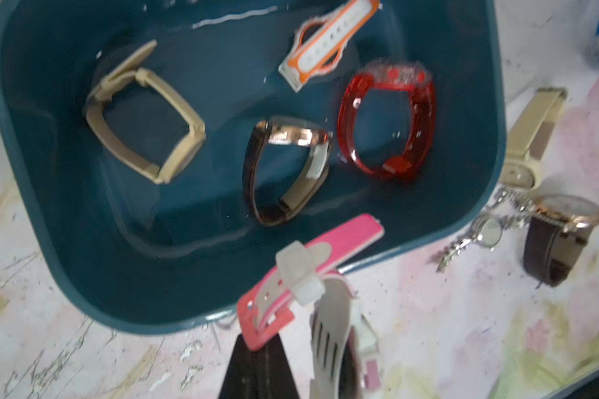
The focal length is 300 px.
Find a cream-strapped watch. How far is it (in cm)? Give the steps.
Location: (125, 73)
Edge pixels: (111, 71), (187, 164)
Span in pixels = √((187 - 111)² + (164 - 71)²) = 120 px
Real span ≈ 6.3 cm
Depth = focal length × real span / span in pixels = 300 × 6.3 / 120 = 15.8 cm
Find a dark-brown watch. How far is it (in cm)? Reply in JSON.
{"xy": [565, 218], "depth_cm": 23.4}
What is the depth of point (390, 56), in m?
0.217
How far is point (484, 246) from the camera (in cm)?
25.3
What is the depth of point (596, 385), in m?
0.295
